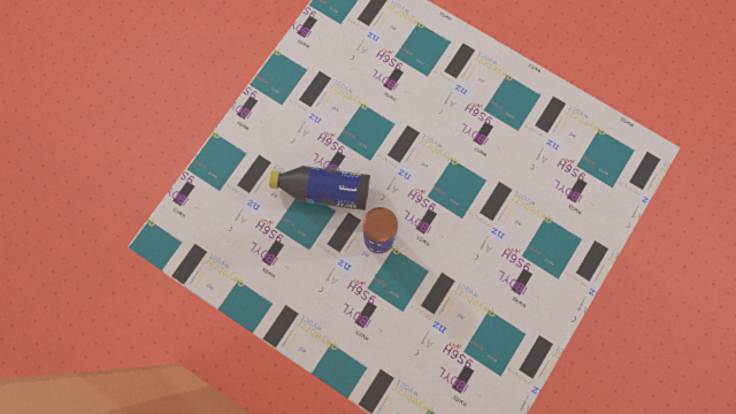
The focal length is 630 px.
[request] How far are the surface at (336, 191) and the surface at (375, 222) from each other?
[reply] 12 centimetres.
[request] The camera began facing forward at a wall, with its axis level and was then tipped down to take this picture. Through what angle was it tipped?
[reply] 78 degrees.
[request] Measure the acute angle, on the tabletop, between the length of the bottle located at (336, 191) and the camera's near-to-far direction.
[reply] 80 degrees.
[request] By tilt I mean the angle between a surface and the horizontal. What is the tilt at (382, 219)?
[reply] 0 degrees.
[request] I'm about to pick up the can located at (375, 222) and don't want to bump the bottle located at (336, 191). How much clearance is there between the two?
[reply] 2 centimetres.
